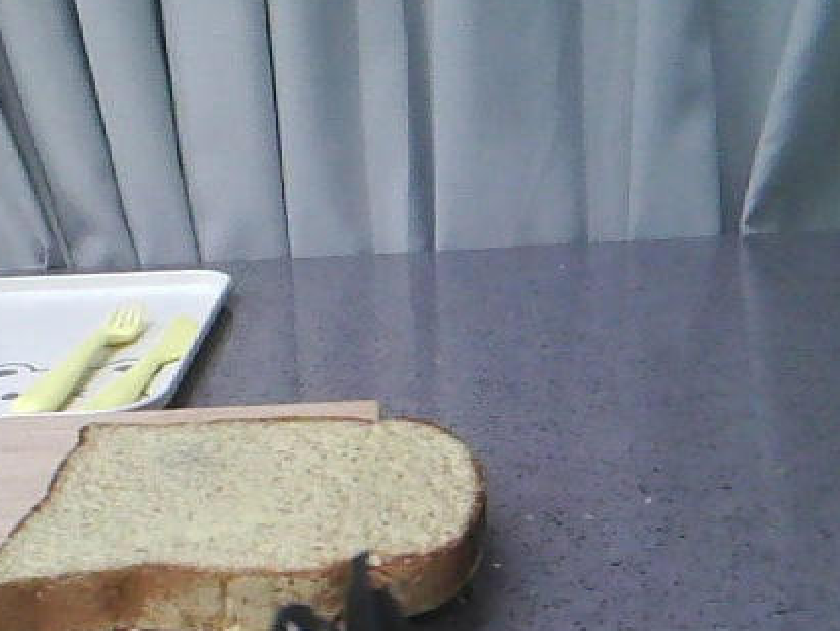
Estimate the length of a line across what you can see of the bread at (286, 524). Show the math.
Physical span ~ 14.0 cm
Opposite edges: (10, 536), (484, 517)
Span in the image = sqrt((484 - 10)**2 + (536 - 517)**2) = 474 px
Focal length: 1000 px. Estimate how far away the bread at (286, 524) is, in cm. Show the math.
Depth = focal length * physical span / span in the image = 1000 * 14.0 / 474 = 29.5 cm
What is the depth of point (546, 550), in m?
0.335
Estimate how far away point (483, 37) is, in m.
0.702
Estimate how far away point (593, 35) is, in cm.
70.4
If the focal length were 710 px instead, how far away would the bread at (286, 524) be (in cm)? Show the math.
Depth = focal length * physical span / span in the image = 710 * 14.0 / 474 = 21.0 cm
